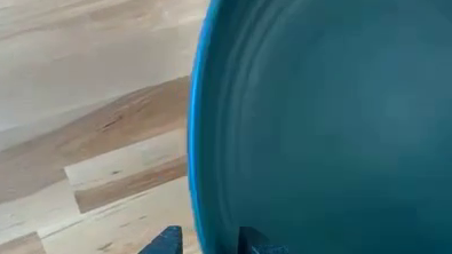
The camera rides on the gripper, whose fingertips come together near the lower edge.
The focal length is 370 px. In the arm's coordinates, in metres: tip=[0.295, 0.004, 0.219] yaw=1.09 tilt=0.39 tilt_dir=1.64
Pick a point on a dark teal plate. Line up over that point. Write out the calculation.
Dark teal plate: pixel (365, 120)
Spot straight below the gripper: (215, 244)
Error right in the image ≈ 0.064 m
Error up in the image ≈ 0.036 m
Image right, in the arm's axes = (cos(yaw), sin(yaw)) = (cos(1.09), sin(1.09)) = (0.462, 0.887)
Image up, in the arm's axes = (-sin(yaw), cos(yaw)) = (-0.887, 0.462)
Move = error right * image right + error up * image up = 0.064 * (0.462, 0.887) + 0.036 * (-0.887, 0.462) = (-0.002, 0.073) m
Goal = tip + move = (0.295, 0.004) + (-0.002, 0.073) = (0.293, 0.077) m
Length of the move = sqrt((-0.002)^2 + 0.073^2) = 0.073 m
Already lined up (within 0.02 m)? 0.073 >= 0.02, so no
